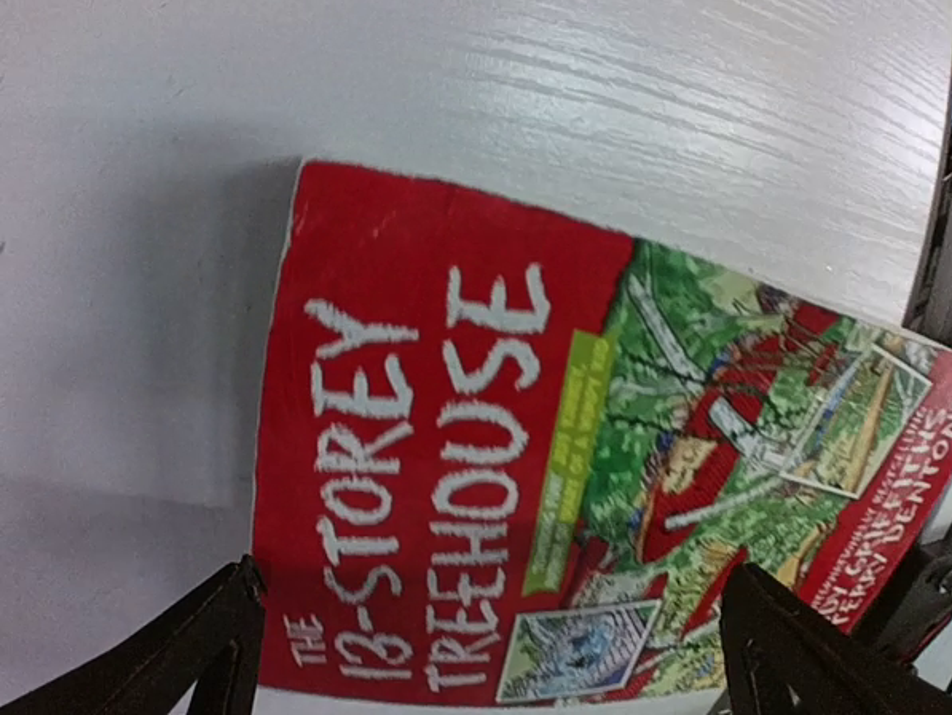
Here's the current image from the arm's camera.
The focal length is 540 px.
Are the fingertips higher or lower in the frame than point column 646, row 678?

higher

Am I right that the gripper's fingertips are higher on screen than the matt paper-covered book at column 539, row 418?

no

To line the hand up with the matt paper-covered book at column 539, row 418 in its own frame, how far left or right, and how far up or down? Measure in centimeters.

0.8 cm right, 3.2 cm up

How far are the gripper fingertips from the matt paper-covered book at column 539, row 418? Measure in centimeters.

3.7 cm

